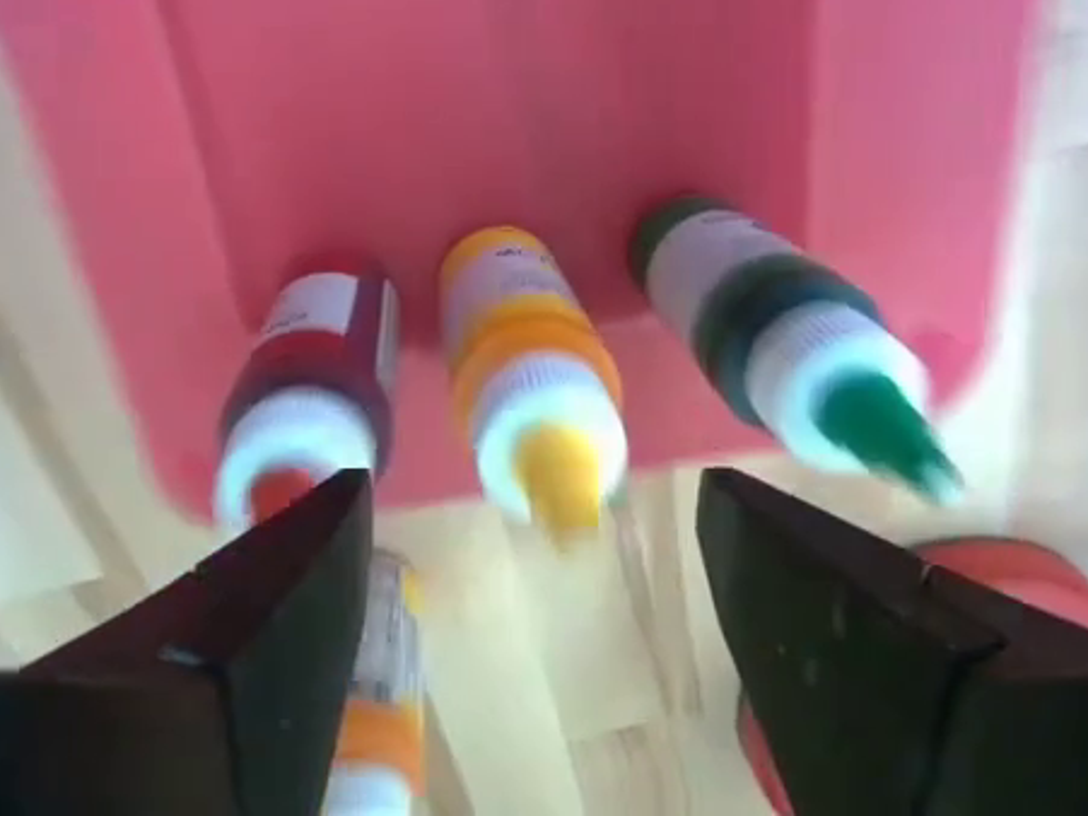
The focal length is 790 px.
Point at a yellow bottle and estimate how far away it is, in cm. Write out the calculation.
Position in the image: (534, 370)
Edges: (457, 410), (609, 354)
Apparent size = √((609 − 457)² + (410 − 354)²) = 162 px
True size ≈ 3.1 cm
Distance from the camera = focal length × true size ÷ apparent size = 790 × 3.1 ÷ 162 = 15.1 cm
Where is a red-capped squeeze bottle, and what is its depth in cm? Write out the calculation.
Position in the image: (307, 404)
Edges: (227, 397), (391, 407)
Apparent size = √((391 − 227)² + (407 − 397)²) = 164 px
True size ≈ 3.2 cm
Distance from the camera = focal length × true size ÷ apparent size = 790 × 3.2 ÷ 164 = 15.4 cm
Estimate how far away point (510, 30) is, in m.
0.200
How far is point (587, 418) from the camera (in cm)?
13.7
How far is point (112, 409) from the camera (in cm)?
23.5
